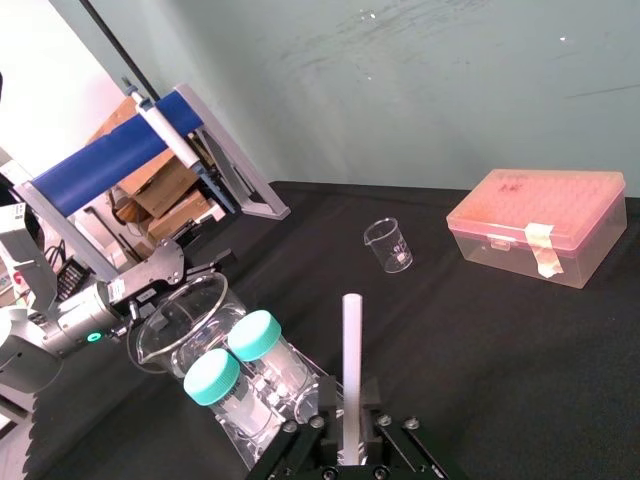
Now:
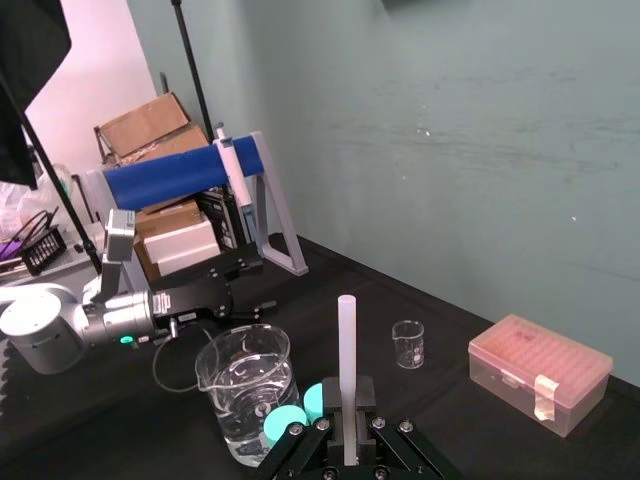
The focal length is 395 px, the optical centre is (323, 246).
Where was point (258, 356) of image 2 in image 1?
[213, 310]
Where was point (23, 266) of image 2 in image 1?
hidden
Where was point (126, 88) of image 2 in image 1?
[99, 106]
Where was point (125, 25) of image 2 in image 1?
[72, 43]
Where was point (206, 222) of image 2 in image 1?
[215, 206]
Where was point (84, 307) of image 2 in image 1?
[31, 318]
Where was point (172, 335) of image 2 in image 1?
[133, 318]
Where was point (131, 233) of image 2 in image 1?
[22, 224]
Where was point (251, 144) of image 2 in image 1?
[179, 99]
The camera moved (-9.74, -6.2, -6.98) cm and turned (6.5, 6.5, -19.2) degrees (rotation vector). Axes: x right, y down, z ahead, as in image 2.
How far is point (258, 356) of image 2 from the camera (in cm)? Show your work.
Match in image 1: (213, 310)
Lens distortion: small
With the camera's turn undone = (213, 310) rotated by (-6.5, -6.5, 19.2) degrees = (137, 309)
Shift in x = 137 - 258 = -121 px
Pixels from centre = 137 - 323 = -186 px
Depth = (focal length * move right - pixels from centre * move ahead) / shift = (395 * (-9.74) - (-186) * (-6.98)) / (-121) = (-3847.3 - 1298.28) / (-121) = -5145.58 / (-121) = 42.5 cm
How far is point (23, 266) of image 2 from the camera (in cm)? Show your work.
Match in image 1: hidden, so can't triangulate
Depth by eye: about 117.7 cm
